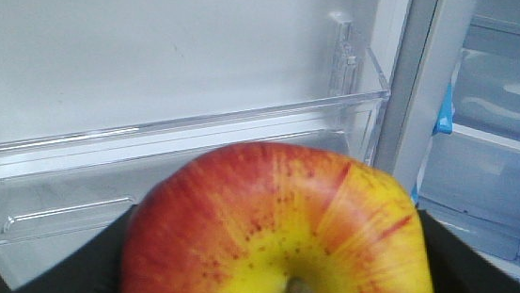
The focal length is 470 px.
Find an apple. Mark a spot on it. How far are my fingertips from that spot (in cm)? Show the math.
Where the fingertips would meet: pixel (282, 238), depth ≈ 12.0 cm
Apple: pixel (275, 252), depth ≈ 8.7 cm
Forward = object depth − fingertip depth = 8.7 − 12.0 = -3.3 cm
Right of the fingertips ≈ -0.1 cm
Down from the fingertips ≈ -0.6 cm
Straight-line distance = √(forward² + right² + down²) = √((-3.3)² + (-0.1)² + (-0.6)²) = 3.4 cm
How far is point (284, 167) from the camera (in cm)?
9.3
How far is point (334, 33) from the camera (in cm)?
35.3
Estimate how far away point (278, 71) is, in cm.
36.6
